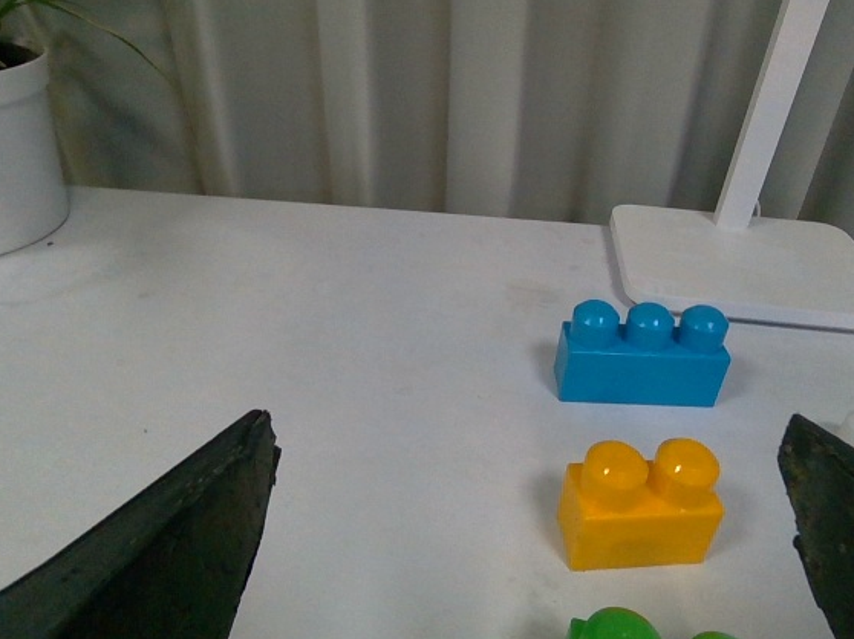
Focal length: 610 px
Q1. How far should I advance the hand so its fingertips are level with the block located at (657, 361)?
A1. 217 millimetres

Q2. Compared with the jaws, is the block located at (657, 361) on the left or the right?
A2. right

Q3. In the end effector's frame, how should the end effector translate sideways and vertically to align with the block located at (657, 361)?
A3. 102 millimetres right / 132 millimetres down

